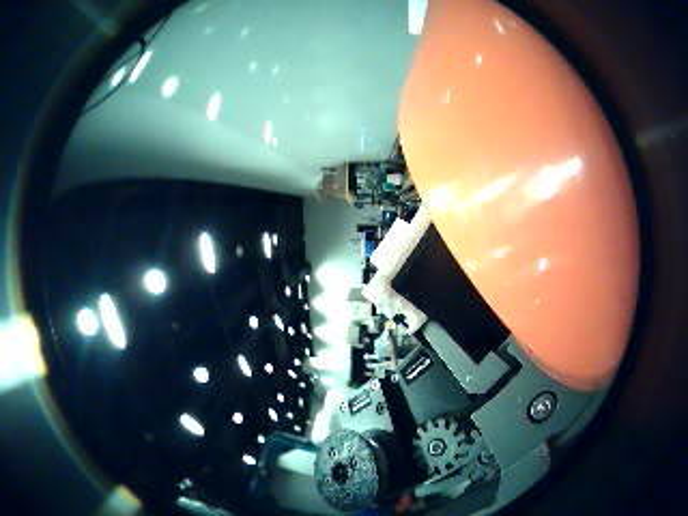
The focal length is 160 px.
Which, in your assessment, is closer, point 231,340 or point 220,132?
point 220,132

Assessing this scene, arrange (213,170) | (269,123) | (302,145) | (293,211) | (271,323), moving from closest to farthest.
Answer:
(269,123)
(302,145)
(213,170)
(271,323)
(293,211)

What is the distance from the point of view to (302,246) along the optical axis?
654.3 centimetres

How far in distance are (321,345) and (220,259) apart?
543.0cm

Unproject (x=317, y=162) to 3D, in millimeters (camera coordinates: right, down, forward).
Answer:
(-349, -1286, 2055)

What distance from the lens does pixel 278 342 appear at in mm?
4848

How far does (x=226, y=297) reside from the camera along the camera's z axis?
10.214ft

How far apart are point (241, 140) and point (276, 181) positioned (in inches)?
81.55

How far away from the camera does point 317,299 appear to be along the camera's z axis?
6514mm

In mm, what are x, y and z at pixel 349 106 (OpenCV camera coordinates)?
(46, -985, 835)

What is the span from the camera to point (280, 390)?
14.683 feet

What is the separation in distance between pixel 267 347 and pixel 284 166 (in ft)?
16.088

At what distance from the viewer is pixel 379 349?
5.679 ft

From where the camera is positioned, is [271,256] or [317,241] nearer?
[271,256]

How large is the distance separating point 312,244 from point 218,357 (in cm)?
497.6

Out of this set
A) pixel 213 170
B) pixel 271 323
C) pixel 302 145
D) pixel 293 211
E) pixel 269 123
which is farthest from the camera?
pixel 293 211

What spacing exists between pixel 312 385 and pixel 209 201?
8.045 meters

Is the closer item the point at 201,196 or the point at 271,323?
the point at 201,196

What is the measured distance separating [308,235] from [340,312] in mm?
3353

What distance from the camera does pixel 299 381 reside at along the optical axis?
574.3 centimetres

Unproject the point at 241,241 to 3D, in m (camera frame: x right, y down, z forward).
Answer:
(-2.467, -0.328, 3.615)

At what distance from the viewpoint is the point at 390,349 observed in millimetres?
1653

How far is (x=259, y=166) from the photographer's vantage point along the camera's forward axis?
2151mm
